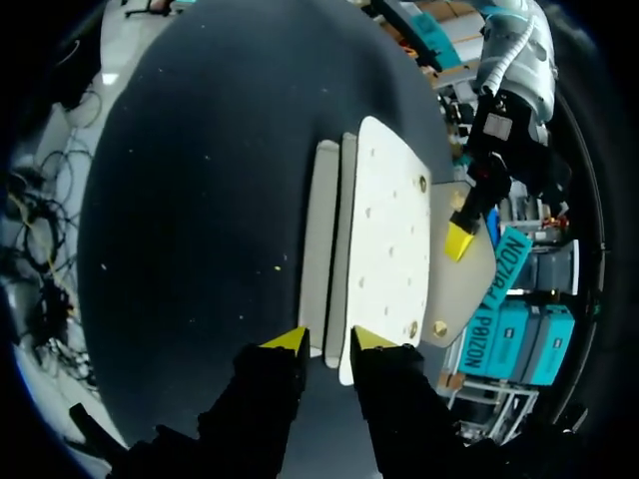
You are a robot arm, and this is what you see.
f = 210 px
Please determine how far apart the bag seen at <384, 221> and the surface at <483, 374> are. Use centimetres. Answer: 111.3 cm
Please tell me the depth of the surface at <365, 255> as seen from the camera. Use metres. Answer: 0.136 m
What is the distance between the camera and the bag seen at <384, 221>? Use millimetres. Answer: 150 mm
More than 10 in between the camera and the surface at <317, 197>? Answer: No
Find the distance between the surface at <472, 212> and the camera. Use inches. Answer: 6.6 in
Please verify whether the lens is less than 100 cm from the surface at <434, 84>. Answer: No
